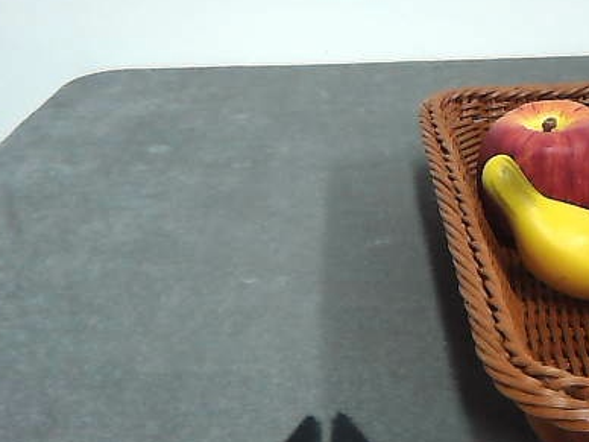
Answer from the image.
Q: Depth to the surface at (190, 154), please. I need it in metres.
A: 0.532 metres
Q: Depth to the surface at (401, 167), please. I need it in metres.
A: 0.489 metres
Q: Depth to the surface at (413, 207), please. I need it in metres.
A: 0.438 metres
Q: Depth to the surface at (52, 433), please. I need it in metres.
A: 0.285 metres
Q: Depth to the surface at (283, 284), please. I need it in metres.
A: 0.370 metres
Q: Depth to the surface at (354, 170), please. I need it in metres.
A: 0.491 metres
